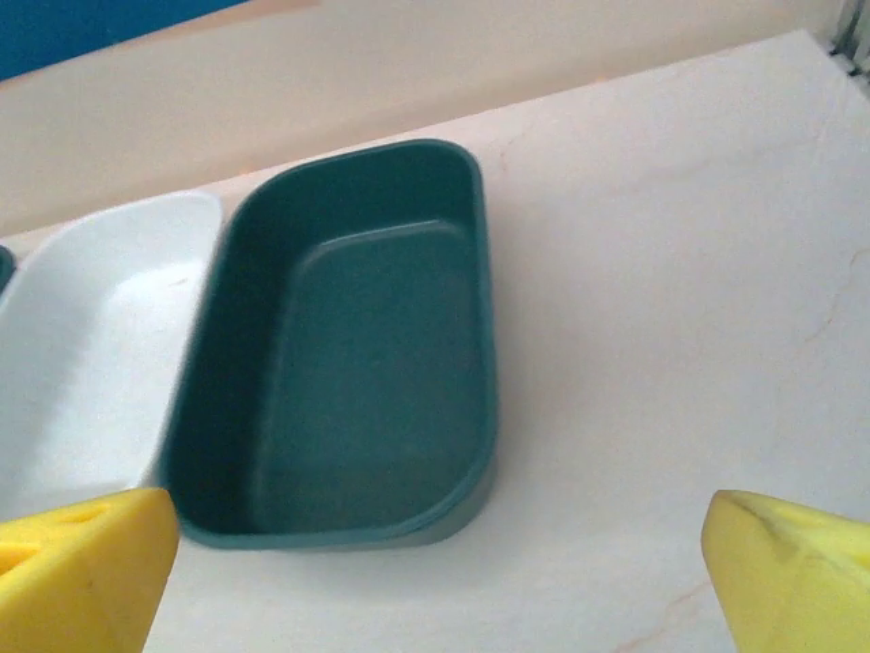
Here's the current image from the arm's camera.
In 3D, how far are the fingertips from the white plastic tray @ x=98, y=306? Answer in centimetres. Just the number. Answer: 41.9
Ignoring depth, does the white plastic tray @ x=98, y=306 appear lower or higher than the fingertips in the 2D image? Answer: higher
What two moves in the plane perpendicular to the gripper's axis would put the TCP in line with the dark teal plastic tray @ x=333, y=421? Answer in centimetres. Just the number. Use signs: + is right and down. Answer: [-6.1, 11.7]
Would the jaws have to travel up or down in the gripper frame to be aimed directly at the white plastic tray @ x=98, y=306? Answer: down
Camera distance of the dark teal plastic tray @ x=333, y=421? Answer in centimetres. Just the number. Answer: 31.1
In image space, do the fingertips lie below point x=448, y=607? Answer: no
